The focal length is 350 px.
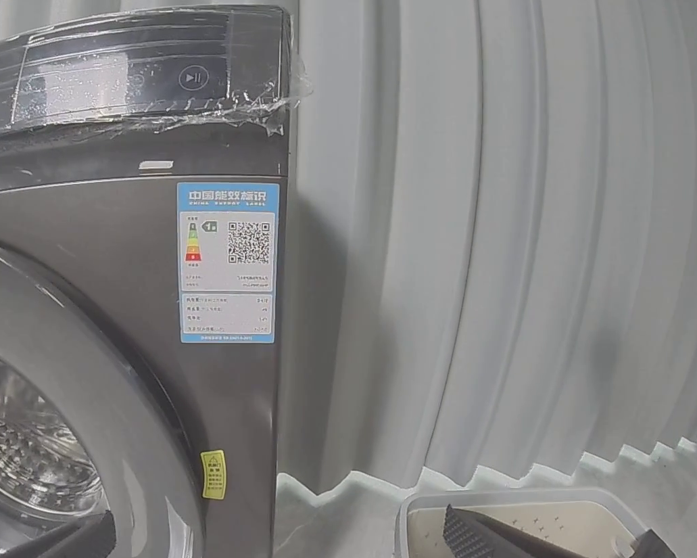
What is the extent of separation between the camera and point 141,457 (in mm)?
193

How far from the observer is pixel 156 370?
0.224m

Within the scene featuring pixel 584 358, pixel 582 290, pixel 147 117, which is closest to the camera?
pixel 147 117

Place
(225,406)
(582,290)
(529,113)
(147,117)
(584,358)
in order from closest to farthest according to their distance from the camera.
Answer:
1. (147,117)
2. (225,406)
3. (529,113)
4. (582,290)
5. (584,358)

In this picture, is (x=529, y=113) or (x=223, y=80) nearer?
(x=223, y=80)

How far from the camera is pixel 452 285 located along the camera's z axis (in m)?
0.782

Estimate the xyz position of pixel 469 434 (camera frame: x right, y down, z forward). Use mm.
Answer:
(339, 403, 885)

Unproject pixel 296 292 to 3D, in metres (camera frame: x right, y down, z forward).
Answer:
(-0.116, 0.029, 0.788)

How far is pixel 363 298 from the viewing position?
0.780 meters

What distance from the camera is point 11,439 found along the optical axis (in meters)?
0.273

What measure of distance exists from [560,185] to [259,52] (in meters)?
0.886

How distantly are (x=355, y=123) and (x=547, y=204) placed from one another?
0.538 m

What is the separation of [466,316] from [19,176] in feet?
2.925

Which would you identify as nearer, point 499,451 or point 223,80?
point 223,80

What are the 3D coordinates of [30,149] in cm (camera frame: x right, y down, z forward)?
(-20.6, -9.9, 17.3)

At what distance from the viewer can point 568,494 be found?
0.458m

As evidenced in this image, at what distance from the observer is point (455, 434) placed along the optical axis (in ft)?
2.963

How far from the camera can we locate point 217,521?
25.8cm

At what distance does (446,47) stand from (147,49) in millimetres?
730

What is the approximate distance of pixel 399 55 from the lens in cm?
76.0

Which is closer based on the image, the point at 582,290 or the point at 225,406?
the point at 225,406

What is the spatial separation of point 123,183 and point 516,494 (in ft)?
1.999

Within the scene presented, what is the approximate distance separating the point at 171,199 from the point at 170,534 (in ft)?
0.843
